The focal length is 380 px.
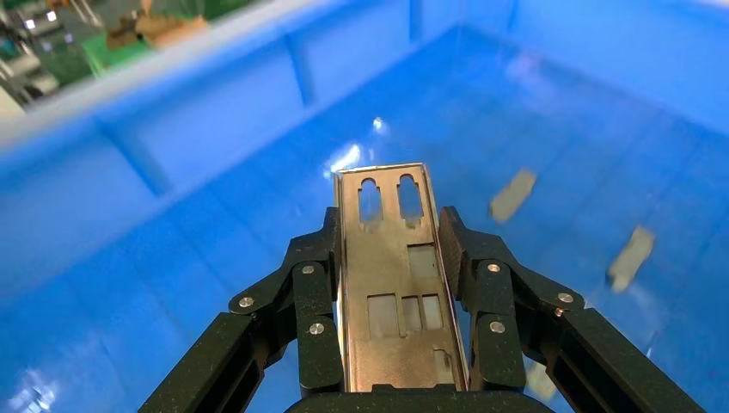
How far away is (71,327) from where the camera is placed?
10.58 inches

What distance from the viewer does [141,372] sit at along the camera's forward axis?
24.4 cm

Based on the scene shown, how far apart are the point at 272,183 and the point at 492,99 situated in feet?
0.795

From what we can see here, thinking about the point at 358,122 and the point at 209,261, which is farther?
the point at 358,122

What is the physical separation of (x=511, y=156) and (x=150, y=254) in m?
0.322

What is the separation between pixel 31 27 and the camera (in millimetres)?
1943

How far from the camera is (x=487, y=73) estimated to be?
42.2cm

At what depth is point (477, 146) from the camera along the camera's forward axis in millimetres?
352

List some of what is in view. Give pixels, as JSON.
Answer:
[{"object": "thin silver-grey metal plate", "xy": [396, 283]}]

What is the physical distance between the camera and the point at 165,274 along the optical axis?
0.953 ft

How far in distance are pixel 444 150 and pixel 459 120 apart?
4.6 cm

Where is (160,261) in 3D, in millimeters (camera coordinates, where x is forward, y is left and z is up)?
(299, 165, -40)

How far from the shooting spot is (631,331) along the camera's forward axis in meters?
0.234

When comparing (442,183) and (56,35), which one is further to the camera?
(56,35)

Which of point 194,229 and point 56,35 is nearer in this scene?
point 194,229

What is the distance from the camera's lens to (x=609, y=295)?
250mm

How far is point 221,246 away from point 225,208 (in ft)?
0.131

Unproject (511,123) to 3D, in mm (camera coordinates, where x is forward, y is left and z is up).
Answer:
(367, -143, 86)
